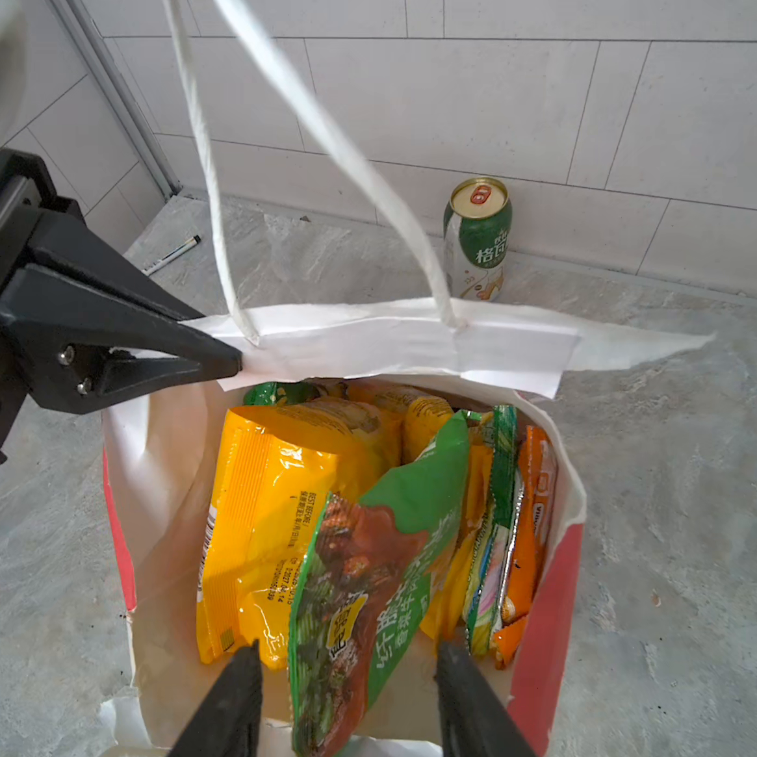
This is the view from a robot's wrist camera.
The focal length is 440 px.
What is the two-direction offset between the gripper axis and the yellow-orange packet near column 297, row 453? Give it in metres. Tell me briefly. Move the gripper 0.021 m left and 0.020 m down.
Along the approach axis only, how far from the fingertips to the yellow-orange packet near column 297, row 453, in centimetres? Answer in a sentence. Along the gripper's pointing direction, the yellow-orange packet near column 297, row 453 lies ahead of the fingertips by 11.8 cm.
